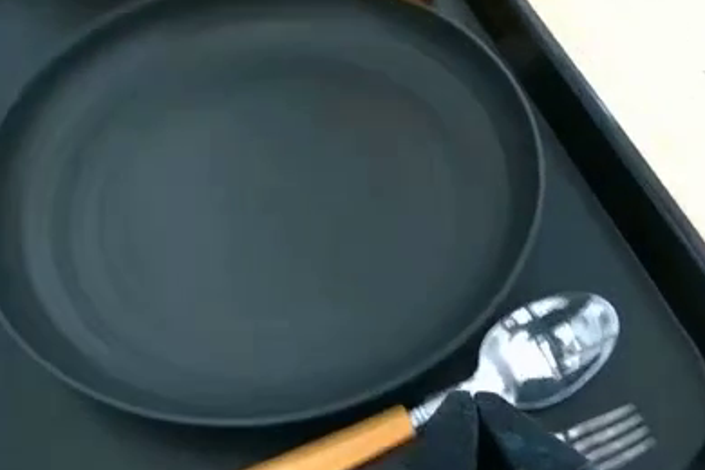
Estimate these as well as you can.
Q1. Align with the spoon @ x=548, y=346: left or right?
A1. My answer: right.

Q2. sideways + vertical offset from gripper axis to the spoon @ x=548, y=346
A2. Shift 0.040 m to the right and 0.039 m down.

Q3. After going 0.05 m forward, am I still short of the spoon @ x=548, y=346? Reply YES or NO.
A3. YES

